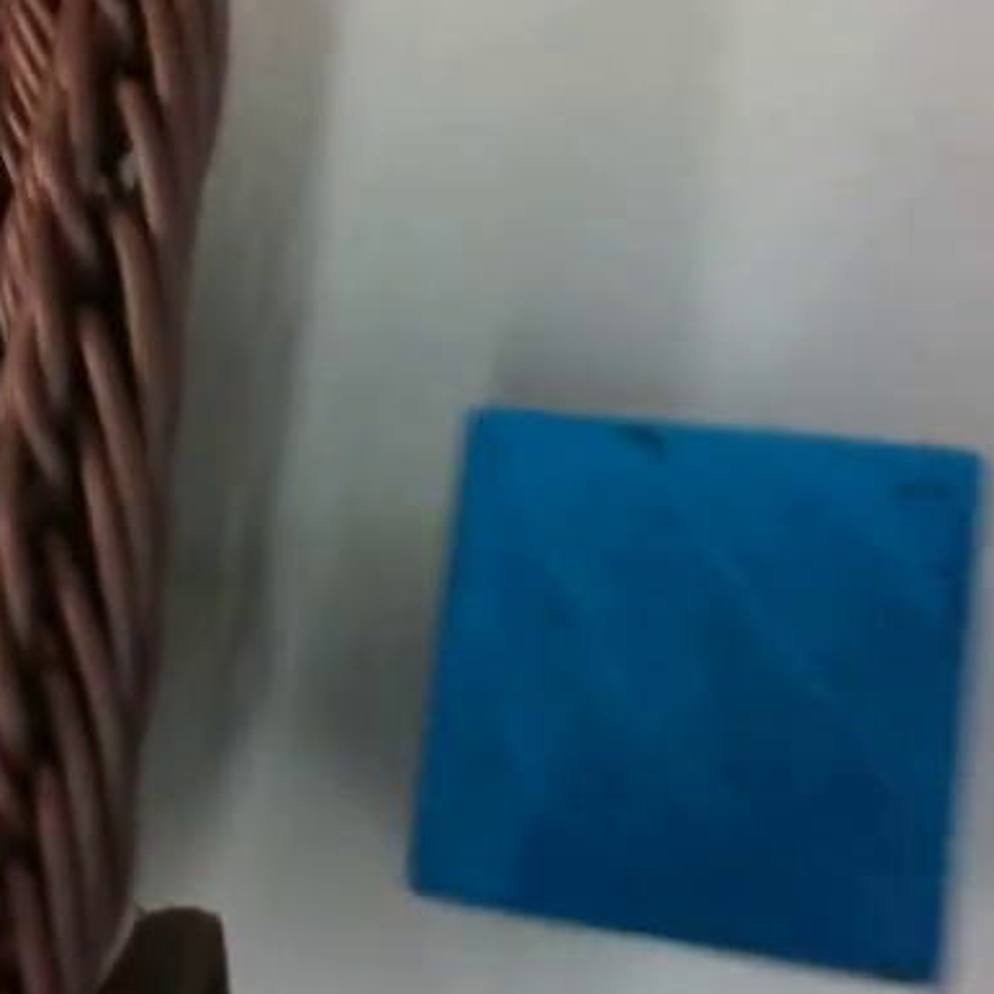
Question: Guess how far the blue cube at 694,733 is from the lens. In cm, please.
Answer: It's 14.5 cm away.

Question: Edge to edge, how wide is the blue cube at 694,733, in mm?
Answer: Just about 47 mm.

